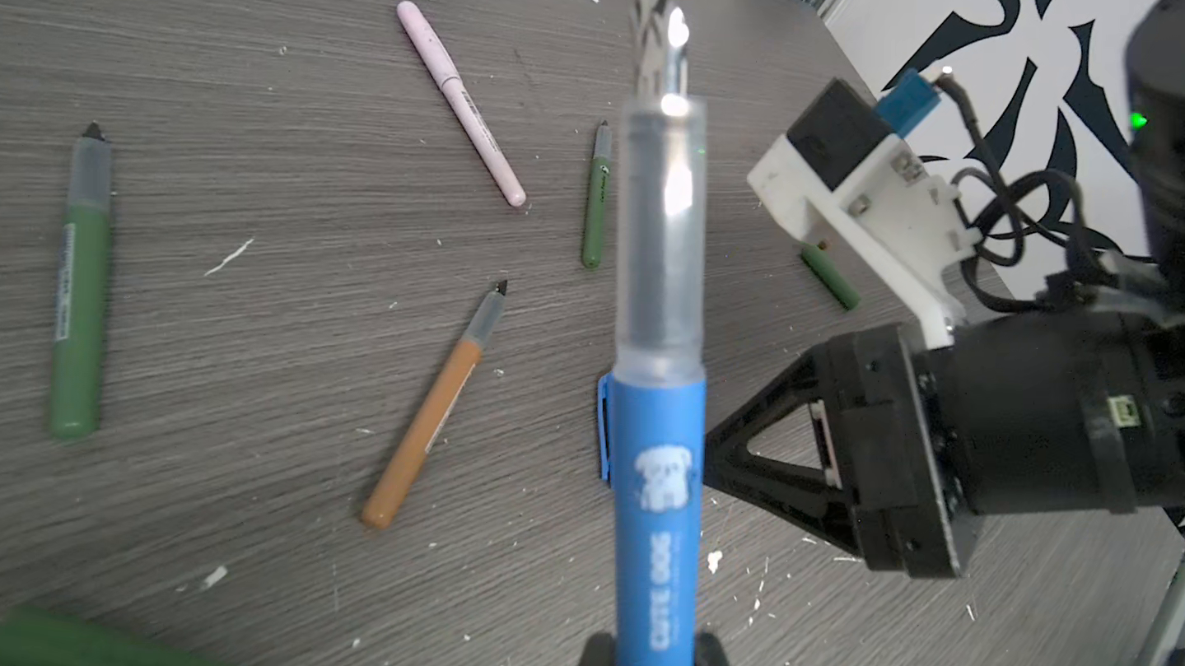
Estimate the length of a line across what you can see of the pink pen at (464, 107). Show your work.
Physical size ≈ 14.2 cm
Endpoints: (403, 1), (521, 205)
Apparent size = sqrt((521 - 403)^2 + (205 - 1)^2) = 236 px
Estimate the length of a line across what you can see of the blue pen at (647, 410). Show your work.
Physical size ≈ 1.1 cm
Endpoints: (608, 410), (704, 410)
Apparent size = 704 - 608 = 96 px
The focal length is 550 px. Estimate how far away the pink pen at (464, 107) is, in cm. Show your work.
Distance from the camera = focal length * physical size / apparent size = 550 * 14.2 / 236 = 33.1 cm
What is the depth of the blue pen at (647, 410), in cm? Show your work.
Distance from the camera = focal length * physical size / apparent size = 550 * 1.1 / 96 = 6.3 cm
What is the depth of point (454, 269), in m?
0.271
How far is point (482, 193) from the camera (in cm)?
30.3
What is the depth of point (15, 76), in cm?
21.3
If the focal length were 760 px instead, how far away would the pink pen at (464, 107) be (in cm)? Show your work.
Distance from the camera = focal length * physical size / apparent size = 760 * 14.2 / 236 = 45.7 cm
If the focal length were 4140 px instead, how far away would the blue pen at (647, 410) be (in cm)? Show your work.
Distance from the camera = focal length * physical size / apparent size = 4140 * 1.1 / 96 = 47.4 cm
